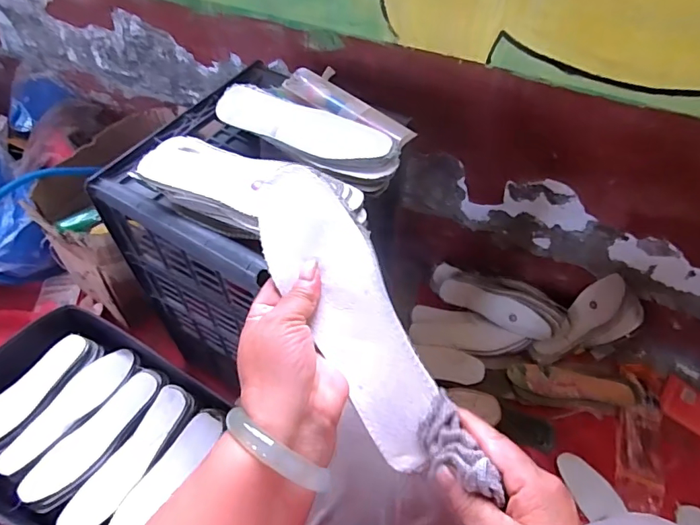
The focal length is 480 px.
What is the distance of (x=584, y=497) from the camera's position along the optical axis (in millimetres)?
794

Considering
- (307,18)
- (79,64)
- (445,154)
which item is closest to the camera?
(307,18)

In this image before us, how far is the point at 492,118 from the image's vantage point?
0.747 m

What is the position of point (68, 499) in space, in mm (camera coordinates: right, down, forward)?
(-394, 331, 665)

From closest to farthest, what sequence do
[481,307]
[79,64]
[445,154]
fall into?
[445,154] < [481,307] < [79,64]

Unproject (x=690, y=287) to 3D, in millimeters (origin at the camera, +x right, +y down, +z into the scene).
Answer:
(586, 42, 817)

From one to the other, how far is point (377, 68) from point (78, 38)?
699 millimetres

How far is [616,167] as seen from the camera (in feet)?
2.361

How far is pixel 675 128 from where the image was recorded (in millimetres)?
645

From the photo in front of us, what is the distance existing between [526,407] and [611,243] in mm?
331

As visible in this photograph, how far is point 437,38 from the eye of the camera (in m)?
0.696

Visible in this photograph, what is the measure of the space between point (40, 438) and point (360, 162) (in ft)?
2.103

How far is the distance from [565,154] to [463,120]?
0.545 feet

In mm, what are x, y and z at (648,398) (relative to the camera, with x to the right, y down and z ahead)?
(555, 253, 884)

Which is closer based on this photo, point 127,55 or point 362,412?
point 362,412

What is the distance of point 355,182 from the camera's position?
550 millimetres

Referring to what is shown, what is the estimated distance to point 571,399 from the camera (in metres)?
0.883

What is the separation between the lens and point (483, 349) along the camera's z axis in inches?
36.99

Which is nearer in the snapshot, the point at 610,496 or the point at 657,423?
the point at 610,496

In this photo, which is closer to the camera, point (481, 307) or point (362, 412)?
point (362, 412)

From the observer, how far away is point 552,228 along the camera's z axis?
2.798 feet

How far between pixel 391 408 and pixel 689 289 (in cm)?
75.6

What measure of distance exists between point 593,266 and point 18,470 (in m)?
0.986
